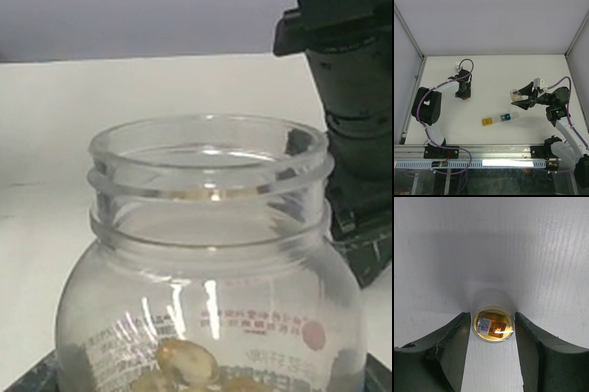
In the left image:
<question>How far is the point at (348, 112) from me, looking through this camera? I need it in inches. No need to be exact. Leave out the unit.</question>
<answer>16</answer>
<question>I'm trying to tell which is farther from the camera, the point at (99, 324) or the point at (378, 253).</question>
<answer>point at (378, 253)</answer>
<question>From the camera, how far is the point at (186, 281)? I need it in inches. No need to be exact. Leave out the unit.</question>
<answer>4</answer>
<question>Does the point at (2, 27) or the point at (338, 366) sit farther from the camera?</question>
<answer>point at (2, 27)</answer>
